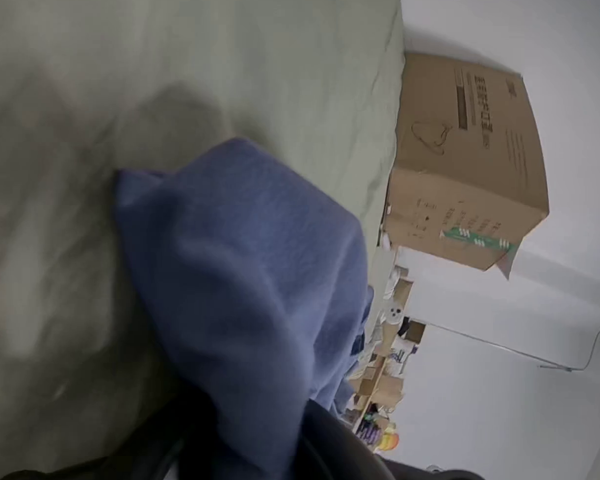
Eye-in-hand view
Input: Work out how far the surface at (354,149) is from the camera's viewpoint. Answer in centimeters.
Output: About 23.3 cm.
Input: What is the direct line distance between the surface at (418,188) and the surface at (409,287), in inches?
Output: About 44.3 in.
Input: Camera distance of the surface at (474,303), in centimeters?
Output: About 229.1 cm.
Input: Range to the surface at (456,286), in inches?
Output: About 95.9 in.
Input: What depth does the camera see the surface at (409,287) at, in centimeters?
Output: About 173.4 cm.
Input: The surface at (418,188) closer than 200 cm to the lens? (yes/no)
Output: Yes.
